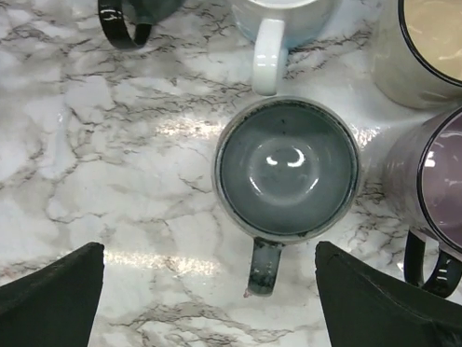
Prompt: Can you confirm the jaws are lined up with the white mug at 279,12 to within 3 cm?
1) Yes
2) No
Response: 2

Prompt: Can you confirm the jaws are lined up with the grey-blue mug at 288,171 to within 4 cm?
1) No
2) Yes
Response: 1

Prompt: how much left or right till im lined up with the purple mug at 451,171
1) 17.7 cm right
2) 17.7 cm left
Response: 1

Prompt: Along the gripper's pointing direction, how far is the fingertip plane from the purple mug at 451,171?
1) 2.9 cm
2) 11.1 cm
3) 4.6 cm
4) 7.1 cm
Response: 2

Prompt: How far in front of the end effector tip, along its axis, is the grey-blue mug at 288,171?
1) 6.3 cm
2) 12.2 cm
Response: 2

Prompt: what depth is the white mug at 279,12 at
1) 10.3 cm
2) 20.2 cm
3) 39.5 cm
4) 5.3 cm
Response: 2

